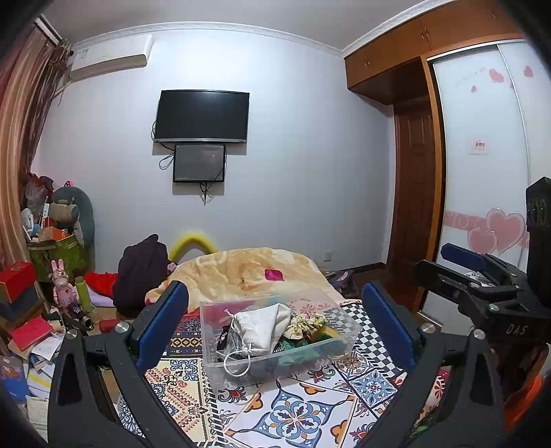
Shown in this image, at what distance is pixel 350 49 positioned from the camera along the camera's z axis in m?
1.653

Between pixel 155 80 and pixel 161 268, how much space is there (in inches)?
60.33

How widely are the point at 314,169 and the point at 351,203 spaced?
0.559 m

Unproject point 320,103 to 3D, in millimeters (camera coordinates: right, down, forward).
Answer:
(430, -1155, 1799)

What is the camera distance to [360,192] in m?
2.125

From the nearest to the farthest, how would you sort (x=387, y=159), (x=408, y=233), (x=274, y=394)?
(x=274, y=394) → (x=408, y=233) → (x=387, y=159)

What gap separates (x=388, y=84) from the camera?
1.564 meters

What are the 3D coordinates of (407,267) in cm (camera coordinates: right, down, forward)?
(149.6, 51.1, 204.1)

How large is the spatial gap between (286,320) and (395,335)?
0.950ft

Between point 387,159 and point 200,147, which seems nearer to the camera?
point 200,147

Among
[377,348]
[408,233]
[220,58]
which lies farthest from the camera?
[408,233]

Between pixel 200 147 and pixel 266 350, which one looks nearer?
pixel 266 350

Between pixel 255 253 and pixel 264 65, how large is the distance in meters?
1.666

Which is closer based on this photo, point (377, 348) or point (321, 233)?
point (377, 348)

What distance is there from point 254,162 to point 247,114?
0.406m

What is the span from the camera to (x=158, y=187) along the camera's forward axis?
4.786ft

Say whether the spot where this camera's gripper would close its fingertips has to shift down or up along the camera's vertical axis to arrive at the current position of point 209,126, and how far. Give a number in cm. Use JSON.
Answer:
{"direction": "up", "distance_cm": 76.8}

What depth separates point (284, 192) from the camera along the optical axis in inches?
71.87

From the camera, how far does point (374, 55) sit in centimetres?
139.2

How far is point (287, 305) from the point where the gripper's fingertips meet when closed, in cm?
33.6

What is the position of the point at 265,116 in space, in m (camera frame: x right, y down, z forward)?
(-0.090, -0.902, 1.650)

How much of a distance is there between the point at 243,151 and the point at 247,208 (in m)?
0.473

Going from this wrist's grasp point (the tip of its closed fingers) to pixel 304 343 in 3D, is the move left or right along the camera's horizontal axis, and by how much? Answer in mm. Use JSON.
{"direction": "right", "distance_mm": 49}

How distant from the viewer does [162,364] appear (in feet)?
0.889

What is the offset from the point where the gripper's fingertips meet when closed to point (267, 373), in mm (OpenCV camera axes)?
(-13, 192, 130)

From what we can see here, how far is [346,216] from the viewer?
2106 mm

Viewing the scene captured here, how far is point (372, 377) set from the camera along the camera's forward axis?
263 mm
